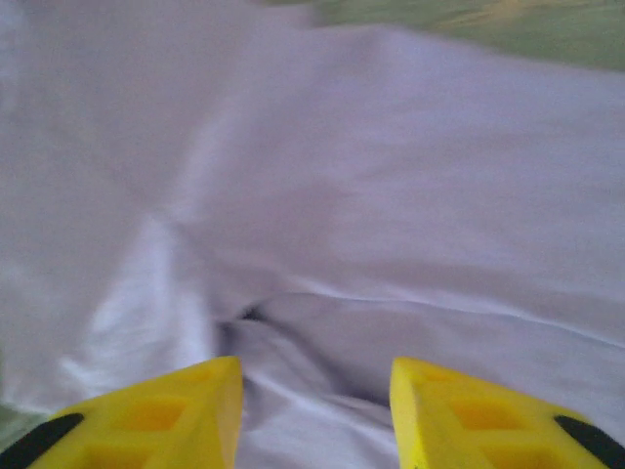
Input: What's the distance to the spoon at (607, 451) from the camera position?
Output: I can't see the spoon here.
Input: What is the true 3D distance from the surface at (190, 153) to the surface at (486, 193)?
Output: I get 5.9 inches.
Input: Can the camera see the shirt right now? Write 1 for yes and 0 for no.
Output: 1
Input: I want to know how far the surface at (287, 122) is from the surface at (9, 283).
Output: Around 8.7 inches.
